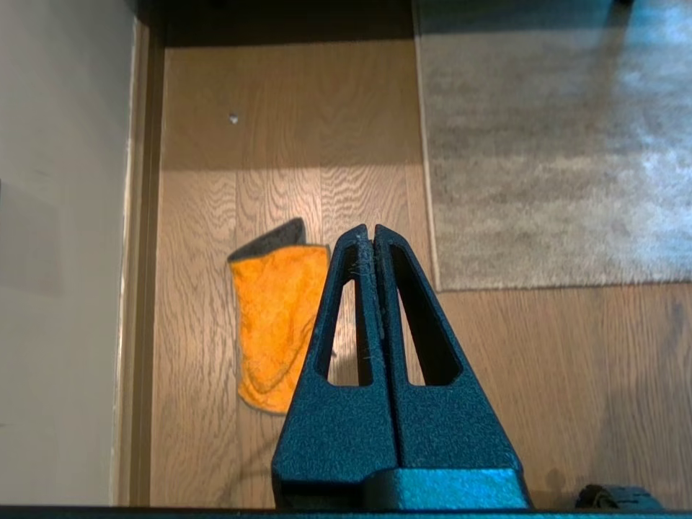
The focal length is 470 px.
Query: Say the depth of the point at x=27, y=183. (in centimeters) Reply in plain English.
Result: About 41.3 cm from the camera.
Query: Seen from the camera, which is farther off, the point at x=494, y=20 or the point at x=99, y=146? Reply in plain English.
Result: The more distant is the point at x=494, y=20.
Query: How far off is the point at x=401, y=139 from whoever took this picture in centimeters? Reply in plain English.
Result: Its depth is about 71.5 cm.
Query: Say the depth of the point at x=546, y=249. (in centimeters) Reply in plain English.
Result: 68.2 cm, roughly.
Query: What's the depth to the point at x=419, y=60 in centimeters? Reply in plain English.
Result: Roughly 73.6 cm.
